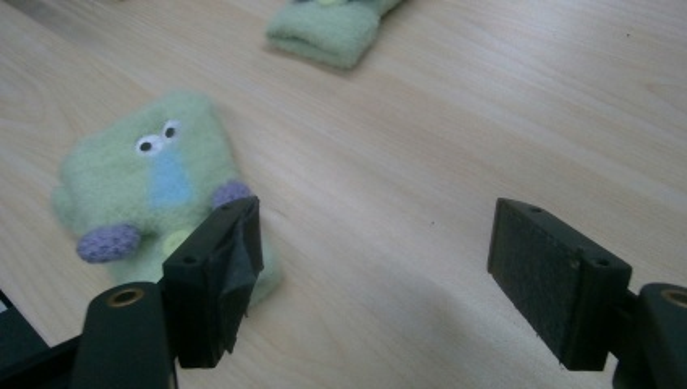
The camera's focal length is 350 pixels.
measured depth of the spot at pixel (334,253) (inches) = 6
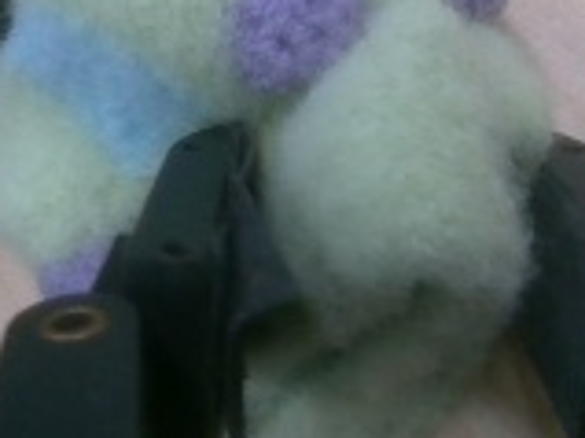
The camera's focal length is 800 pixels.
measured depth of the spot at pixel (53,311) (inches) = 3
